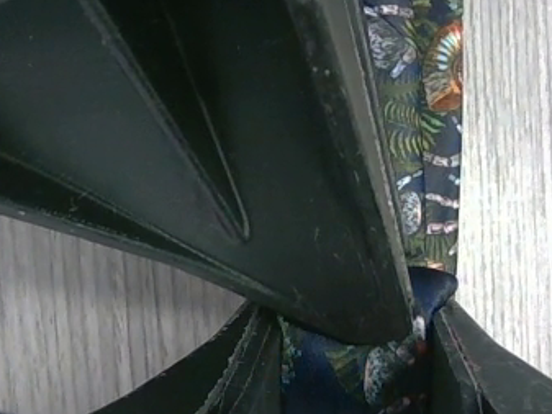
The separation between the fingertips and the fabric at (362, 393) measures 0.030 meters.
